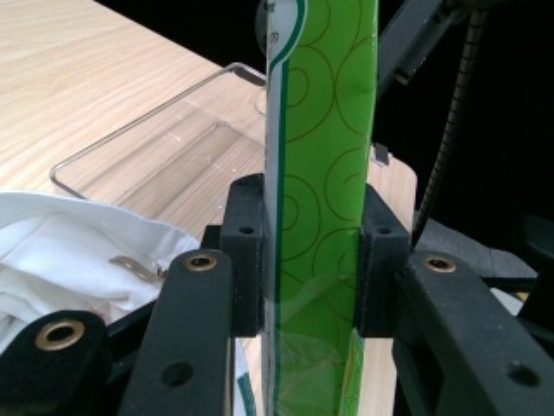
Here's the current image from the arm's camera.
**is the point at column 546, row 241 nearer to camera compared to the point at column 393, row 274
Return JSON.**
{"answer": false}

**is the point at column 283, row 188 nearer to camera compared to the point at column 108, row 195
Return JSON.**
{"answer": true}

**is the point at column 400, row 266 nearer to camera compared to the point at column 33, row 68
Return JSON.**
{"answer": true}

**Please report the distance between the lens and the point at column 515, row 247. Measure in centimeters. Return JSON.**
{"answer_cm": 45.1}

